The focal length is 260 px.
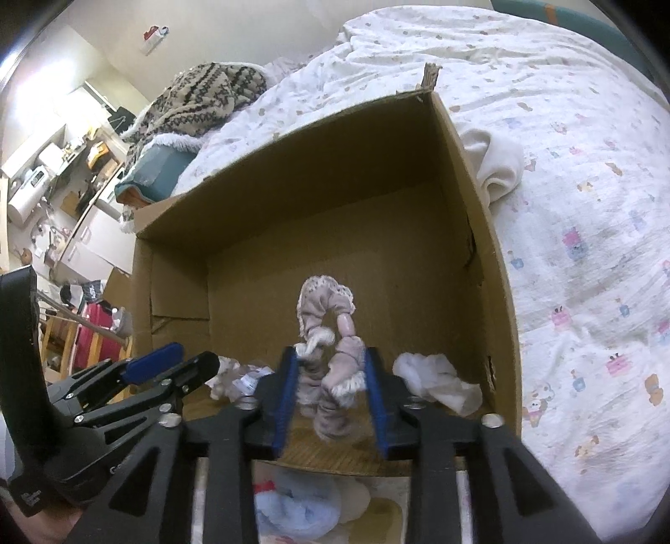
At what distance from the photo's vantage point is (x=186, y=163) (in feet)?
1.800

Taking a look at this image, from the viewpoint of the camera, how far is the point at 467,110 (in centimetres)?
27.5

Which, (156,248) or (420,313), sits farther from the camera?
(156,248)

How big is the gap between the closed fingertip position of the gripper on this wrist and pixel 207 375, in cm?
9.1

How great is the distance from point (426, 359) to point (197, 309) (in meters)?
0.244

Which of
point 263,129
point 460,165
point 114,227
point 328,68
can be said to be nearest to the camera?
point 460,165

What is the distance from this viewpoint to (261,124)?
583 millimetres

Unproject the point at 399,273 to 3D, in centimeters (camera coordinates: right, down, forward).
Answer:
(5.2, -1.3, 19.8)

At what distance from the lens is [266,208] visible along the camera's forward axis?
0.209 metres

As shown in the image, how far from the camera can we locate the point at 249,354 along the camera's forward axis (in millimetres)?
248

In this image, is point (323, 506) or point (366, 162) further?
point (366, 162)

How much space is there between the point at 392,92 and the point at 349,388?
1.712 ft

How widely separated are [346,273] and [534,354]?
169mm

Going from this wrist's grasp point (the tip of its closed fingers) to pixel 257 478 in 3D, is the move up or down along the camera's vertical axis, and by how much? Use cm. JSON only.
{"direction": "down", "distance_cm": 14.5}

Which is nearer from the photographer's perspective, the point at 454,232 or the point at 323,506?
the point at 323,506

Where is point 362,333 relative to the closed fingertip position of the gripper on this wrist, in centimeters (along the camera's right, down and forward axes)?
(2.2, -0.2, 7.5)

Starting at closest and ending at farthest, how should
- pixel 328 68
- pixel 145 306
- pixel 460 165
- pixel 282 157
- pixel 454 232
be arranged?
pixel 460 165 → pixel 282 157 → pixel 454 232 → pixel 145 306 → pixel 328 68

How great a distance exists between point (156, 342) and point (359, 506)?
231 mm

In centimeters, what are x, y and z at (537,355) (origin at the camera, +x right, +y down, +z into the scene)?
(15.5, 4.9, 14.5)

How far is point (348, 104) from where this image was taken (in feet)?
1.480

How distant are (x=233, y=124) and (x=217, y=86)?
238 millimetres

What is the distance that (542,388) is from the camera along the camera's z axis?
0.127 m

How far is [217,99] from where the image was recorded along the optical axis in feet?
1.941

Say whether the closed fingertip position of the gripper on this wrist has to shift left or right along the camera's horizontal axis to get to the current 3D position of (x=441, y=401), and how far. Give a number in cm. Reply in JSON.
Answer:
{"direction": "right", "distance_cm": 6.8}

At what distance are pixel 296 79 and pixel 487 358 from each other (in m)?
0.932

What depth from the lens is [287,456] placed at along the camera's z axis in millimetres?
121

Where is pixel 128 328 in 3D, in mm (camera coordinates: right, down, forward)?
(-1279, 239, 1229)
